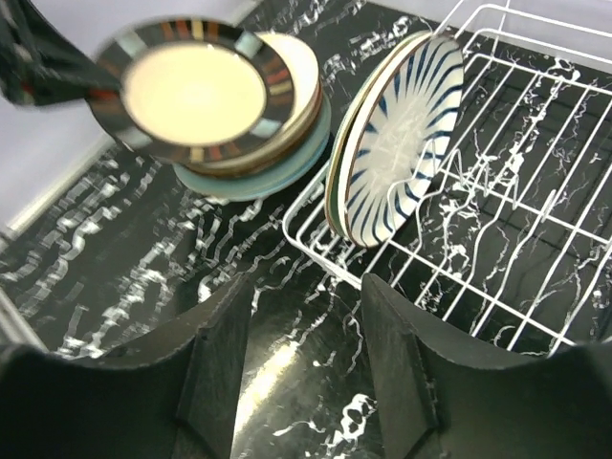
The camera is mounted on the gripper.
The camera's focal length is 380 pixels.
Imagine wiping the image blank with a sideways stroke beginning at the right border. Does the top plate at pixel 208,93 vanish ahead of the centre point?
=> No
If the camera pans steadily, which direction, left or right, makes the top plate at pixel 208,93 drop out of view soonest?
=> Right
